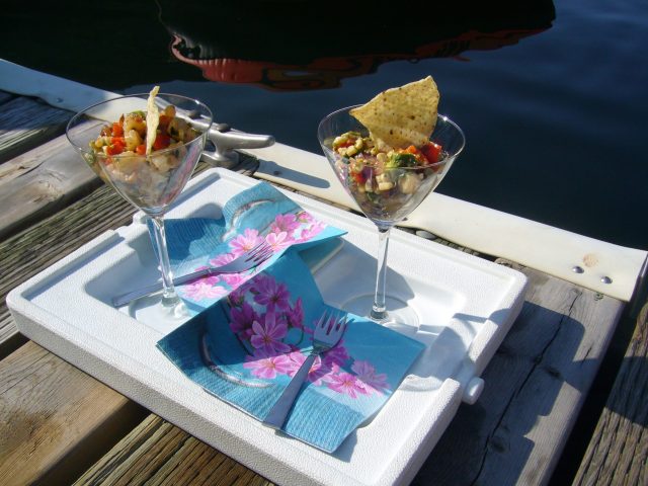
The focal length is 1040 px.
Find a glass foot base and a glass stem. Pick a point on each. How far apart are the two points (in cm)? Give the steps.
Glass foot base: pixel (393, 311), depth: about 78.2 cm
Glass stem: pixel (381, 275), depth: about 76.2 cm
Difference across the image: about 2.9 cm
Depth difference = 78.2 - 76.2 = 2.0 cm
Total distance = sqrt(difference across the image^2 + depth difference^2) = sqrt(2.9^2 + 2.0^2) = 3.5 cm
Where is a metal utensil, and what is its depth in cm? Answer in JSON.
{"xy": [228, 267], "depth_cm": 80.0}
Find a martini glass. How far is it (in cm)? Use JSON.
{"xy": [147, 169], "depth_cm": 71.1}
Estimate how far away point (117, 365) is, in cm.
70.9
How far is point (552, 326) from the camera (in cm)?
79.6
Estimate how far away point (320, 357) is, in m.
0.72
